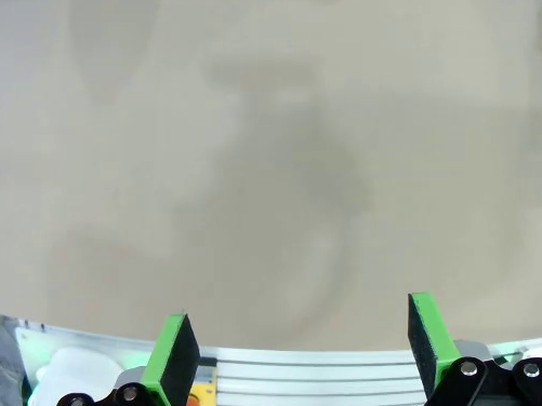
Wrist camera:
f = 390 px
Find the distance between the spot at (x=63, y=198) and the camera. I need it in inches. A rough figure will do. 12
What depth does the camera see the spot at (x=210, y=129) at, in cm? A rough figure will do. 30
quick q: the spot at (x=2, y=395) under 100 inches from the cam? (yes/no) yes
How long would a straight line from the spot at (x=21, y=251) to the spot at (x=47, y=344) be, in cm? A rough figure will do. 26
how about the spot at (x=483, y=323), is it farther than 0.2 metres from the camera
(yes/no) yes
